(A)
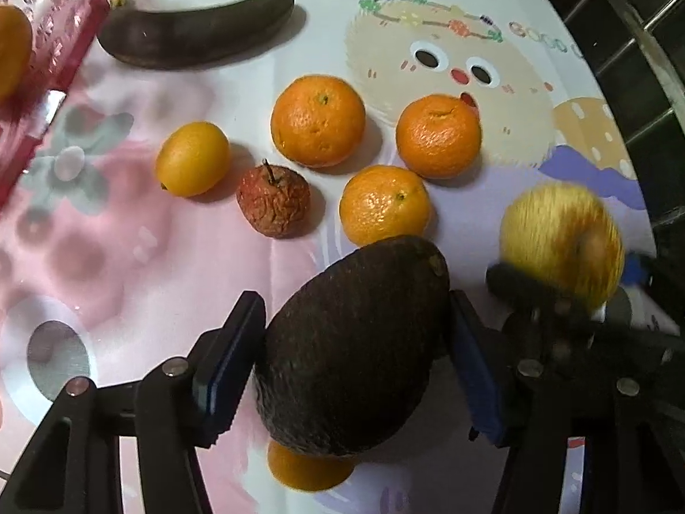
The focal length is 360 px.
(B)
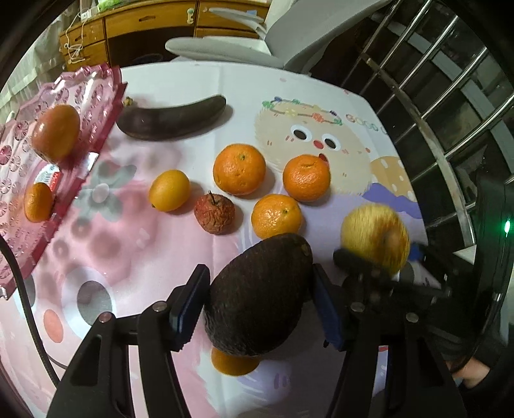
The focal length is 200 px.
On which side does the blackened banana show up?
left

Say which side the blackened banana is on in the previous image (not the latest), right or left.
left

